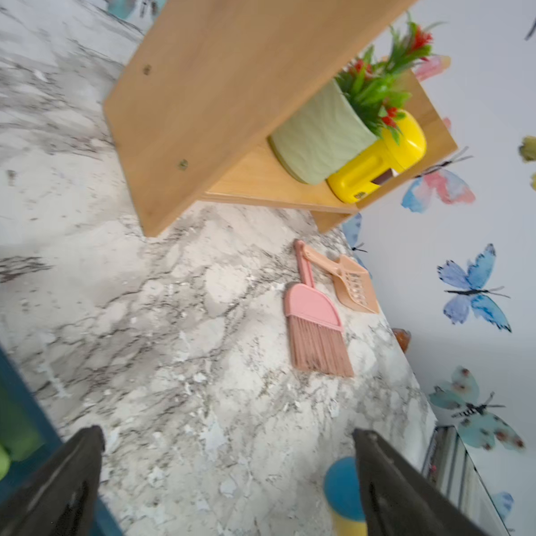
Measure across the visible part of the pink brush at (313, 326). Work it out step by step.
Actual size: about 18.5 cm
Edges: (294, 243), (324, 373)
Apparent size = sqrt((324 - 294)^2 + (373 - 243)^2) = 133 px
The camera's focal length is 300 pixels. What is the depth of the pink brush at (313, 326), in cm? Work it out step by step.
Depth = focal length * actual size / apparent size = 300 * 18.5 / 133 = 41.7 cm
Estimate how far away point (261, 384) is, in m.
0.310
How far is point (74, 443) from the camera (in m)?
0.086
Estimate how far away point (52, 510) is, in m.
0.073
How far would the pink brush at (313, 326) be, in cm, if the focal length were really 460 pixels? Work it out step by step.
Depth = focal length * actual size / apparent size = 460 * 18.5 / 133 = 64.0 cm
